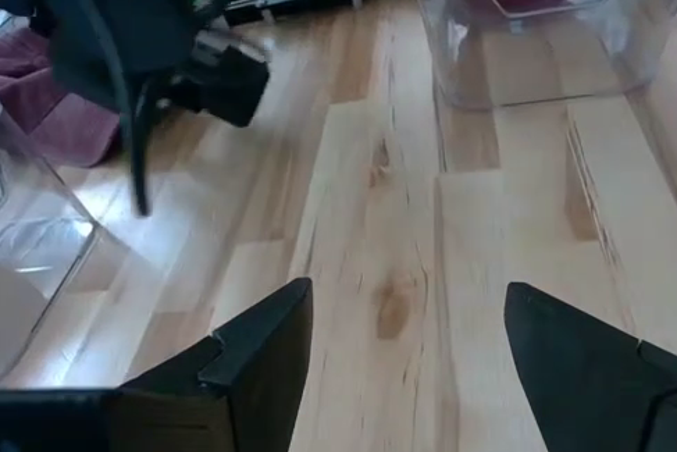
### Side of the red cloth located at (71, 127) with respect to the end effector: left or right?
left

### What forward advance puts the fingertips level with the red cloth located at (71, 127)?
30.9 cm

